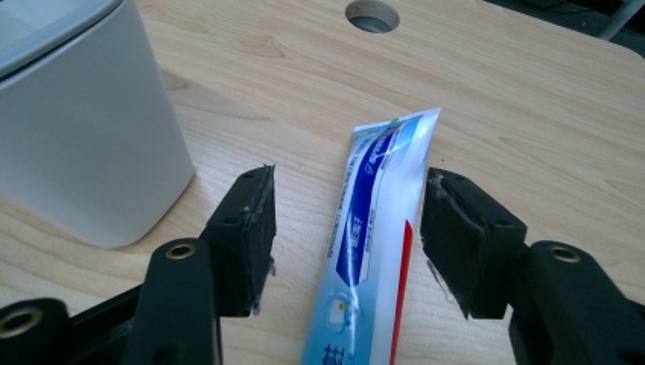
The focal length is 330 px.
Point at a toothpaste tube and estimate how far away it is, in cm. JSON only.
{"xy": [352, 336], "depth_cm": 12.9}
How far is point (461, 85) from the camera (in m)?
0.261
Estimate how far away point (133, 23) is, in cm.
10.8
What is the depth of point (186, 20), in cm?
26.8
